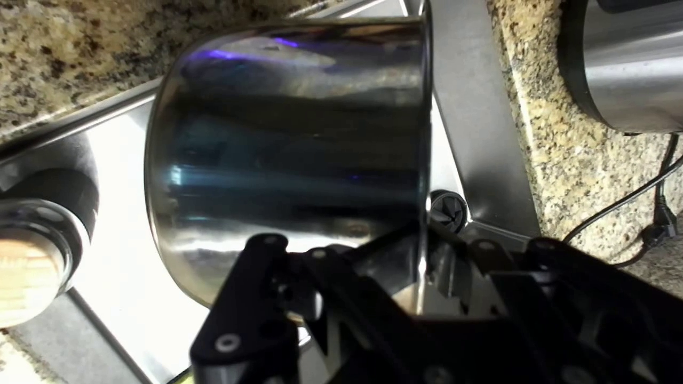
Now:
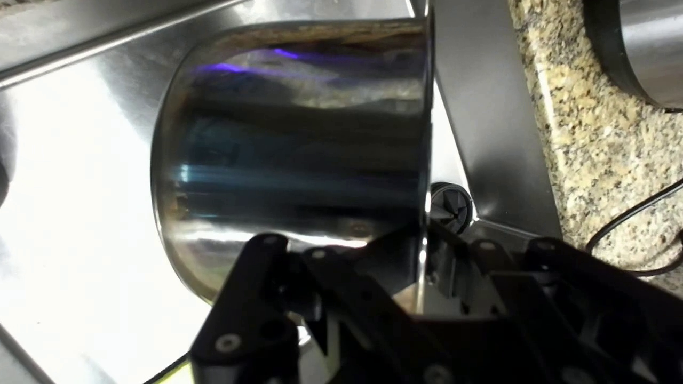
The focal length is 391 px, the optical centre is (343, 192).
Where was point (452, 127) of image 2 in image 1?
[449, 143]
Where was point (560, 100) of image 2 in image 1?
[538, 127]
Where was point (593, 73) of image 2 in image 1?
[565, 104]
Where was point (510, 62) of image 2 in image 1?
[498, 96]
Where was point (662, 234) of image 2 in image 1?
[626, 234]
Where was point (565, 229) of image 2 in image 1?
[543, 231]
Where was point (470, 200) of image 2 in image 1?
[465, 205]
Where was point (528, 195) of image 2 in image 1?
[513, 202]
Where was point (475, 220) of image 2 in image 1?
[469, 221]
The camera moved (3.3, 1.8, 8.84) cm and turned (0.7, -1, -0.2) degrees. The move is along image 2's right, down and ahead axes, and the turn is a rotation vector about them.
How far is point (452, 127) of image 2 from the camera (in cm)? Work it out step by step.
Match in image 1: (449, 143)
Lens distortion: small
With the camera's turn undone = (449, 143) rotated by (-0.7, 1, 0.2) degrees = (456, 148)
Disparity in y = 148 - 127 = 21 px
Pixels from centre = 148 - 192 = -44 px
Depth = (focal length × move down - pixels from centre × move ahead) / disparity = (391 × 1.8 - (-44) × 8.84) / 21 = (703.8 - (-388.96)) / 21 = 1092.76 / 21 = 52.0 cm
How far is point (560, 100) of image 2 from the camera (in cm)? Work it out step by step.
Match in image 1: (538, 127)
Lens distortion: small
With the camera's turn undone = (538, 127) rotated by (-0.7, 1, 0.2) degrees = (546, 132)
Disparity in y = 132 - 100 = 32 px
Pixels from centre = 132 - 192 = -60 px
Depth = (focal length × move down - pixels from centre × move ahead) / disparity = (391 × 1.8 - (-60) × 8.84) / 32 = (703.8 - (-530.4)) / 32 = 1234.2 / 32 = 38.6 cm
